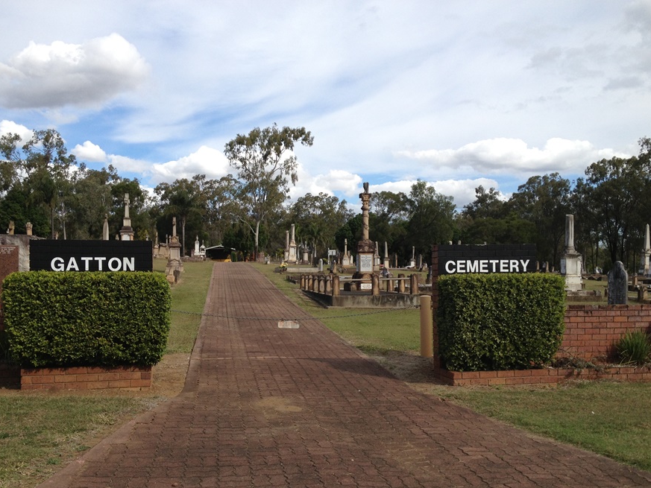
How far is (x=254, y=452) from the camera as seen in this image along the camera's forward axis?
5376 mm

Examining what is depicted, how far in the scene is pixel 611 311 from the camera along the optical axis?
950 cm

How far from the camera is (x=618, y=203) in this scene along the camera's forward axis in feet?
208

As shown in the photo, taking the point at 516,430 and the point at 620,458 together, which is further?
the point at 516,430

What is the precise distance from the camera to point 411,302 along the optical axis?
2103cm

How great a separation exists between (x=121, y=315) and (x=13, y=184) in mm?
71271

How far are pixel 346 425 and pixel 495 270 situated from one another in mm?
3966

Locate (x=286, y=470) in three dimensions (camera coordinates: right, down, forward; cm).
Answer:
(-32, 188, 492)

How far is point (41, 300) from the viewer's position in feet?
24.9

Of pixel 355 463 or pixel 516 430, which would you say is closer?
pixel 355 463

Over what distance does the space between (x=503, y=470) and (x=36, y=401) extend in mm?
5305

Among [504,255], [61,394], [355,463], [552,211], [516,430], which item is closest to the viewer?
[355,463]

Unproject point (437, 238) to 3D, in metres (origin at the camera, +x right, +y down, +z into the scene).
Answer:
(14.12, -0.75, 75.56)

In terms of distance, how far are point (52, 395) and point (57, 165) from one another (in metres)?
72.9

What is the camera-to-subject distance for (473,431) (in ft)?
20.3

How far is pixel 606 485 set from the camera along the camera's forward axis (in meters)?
4.69

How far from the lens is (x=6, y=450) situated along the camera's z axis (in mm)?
5043

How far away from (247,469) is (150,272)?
4.02 m

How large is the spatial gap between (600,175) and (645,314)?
61.4m

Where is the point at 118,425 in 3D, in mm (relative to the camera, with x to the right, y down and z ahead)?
(-2159, 1894, 6167)

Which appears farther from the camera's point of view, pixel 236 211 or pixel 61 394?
pixel 236 211

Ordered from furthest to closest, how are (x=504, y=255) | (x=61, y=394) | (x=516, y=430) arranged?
(x=504, y=255)
(x=61, y=394)
(x=516, y=430)

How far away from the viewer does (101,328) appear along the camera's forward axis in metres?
7.73
